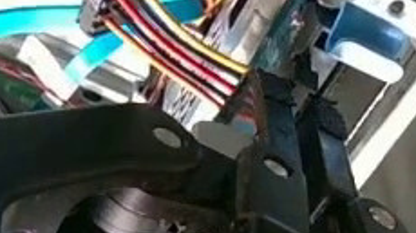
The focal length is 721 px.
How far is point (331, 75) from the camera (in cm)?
16.3
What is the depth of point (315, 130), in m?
0.15
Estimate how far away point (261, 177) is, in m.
0.12
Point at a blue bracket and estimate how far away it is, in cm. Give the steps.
Position in the image: (357, 35)
Endpoints: (331, 24), (404, 61)
Size in pixels = sqrt((404 - 331)**2 + (61 - 24)**2) = 82 px
True size ~ 1.7 cm
Distance = focal length * true size / size in pixels = 721 * 1.7 / 82 = 14.9 cm
